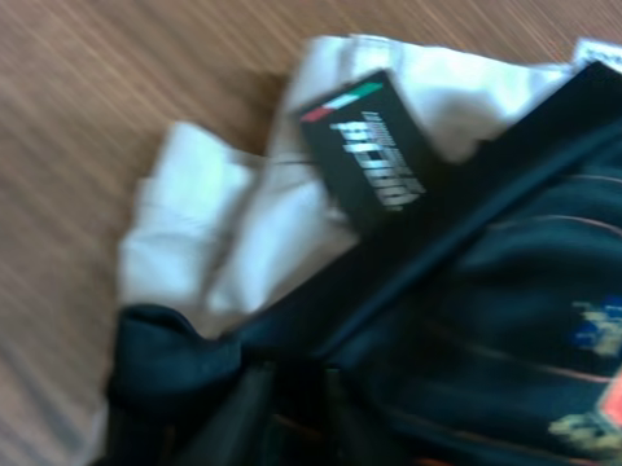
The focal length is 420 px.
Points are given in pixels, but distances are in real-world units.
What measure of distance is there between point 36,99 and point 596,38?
0.282m

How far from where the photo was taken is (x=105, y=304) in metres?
0.130

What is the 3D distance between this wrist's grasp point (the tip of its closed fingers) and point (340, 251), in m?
0.040

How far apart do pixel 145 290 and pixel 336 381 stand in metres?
0.060

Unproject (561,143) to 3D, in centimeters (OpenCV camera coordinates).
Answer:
(7.2, -2.6, 12.3)

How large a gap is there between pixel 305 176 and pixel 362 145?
1.9cm

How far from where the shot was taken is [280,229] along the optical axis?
0.393 ft

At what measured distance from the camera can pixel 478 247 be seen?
0.117 meters

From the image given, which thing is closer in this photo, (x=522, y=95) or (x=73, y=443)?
(x=73, y=443)

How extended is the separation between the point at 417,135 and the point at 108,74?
108 millimetres

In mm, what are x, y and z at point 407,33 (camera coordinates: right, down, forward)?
(44, -92, 194)

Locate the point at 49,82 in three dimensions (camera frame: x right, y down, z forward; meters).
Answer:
(-0.088, -0.051, 0.139)

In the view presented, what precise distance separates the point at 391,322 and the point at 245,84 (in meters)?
0.106

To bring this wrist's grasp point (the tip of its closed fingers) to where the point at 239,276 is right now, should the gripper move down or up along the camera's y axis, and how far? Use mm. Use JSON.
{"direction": "up", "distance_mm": 22}

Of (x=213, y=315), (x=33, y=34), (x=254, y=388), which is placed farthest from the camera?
(x=33, y=34)

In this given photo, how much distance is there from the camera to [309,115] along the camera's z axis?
0.412ft

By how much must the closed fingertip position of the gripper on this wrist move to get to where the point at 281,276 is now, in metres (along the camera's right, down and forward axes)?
(-0.005, -0.022, 0.022)

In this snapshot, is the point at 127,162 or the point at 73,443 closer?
the point at 73,443

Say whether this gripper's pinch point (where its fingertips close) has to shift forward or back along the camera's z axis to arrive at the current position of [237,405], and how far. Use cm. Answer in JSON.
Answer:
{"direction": "back", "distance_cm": 2.3}

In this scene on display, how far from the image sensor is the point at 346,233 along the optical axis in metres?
0.122

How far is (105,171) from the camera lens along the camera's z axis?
0.454 feet

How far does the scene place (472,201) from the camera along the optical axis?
0.118 metres

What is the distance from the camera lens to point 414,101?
0.134m

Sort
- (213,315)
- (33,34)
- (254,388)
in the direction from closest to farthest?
(254,388) < (213,315) < (33,34)

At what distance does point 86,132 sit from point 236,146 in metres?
0.051

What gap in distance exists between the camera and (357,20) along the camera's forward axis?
18.6 centimetres

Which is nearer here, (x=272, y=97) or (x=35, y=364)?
(x=35, y=364)
